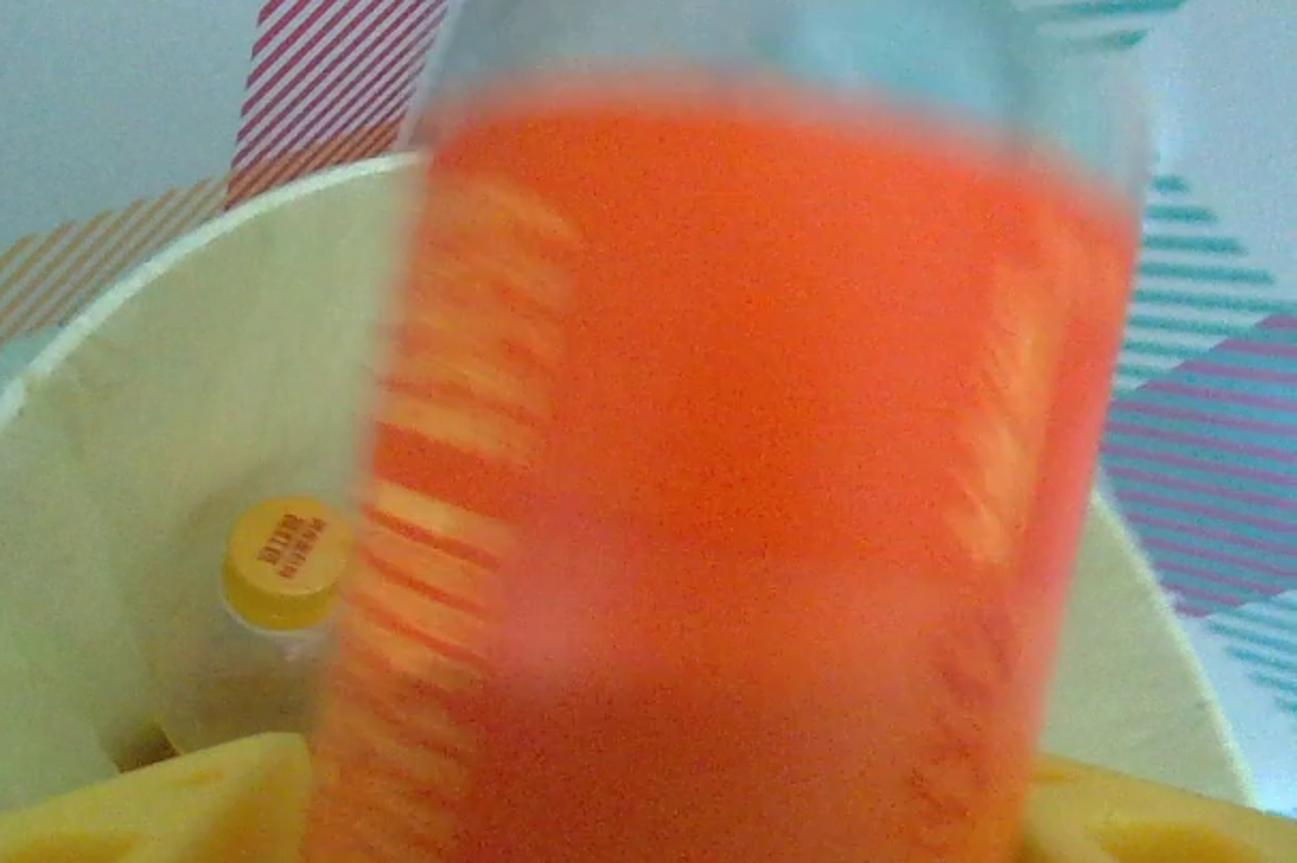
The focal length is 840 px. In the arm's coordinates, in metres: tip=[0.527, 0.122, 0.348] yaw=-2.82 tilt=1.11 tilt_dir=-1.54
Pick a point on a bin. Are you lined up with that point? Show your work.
Bin: at (208, 387)
Where the gripper would land if lowered straight down: (608, 777)
Error right in the image ≈ -0.051 m
Error up in the image ≈ 0.072 m
Image right, in the arm's axes = (cos(yaw), sin(yaw)) = (cos(-2.82), sin(-2.82)) = (-0.949, -0.316)
Image up, in the arm's axes = (-sin(yaw), cos(yaw)) = (0.316, -0.949)
Move = error right × image right + error up × image up = -0.051 × (-0.949, -0.316) + 0.072 × (0.316, -0.949) = (0.071, -0.052) m
Goal = tip + move = (0.527, 0.122) + (0.071, -0.052) = (0.598, 0.070) m
Length of the move = √(0.071² + (-0.052)²) = 0.088 m
Lined up (within 0.02 m)? 0.088 ≥ 0.02, so no
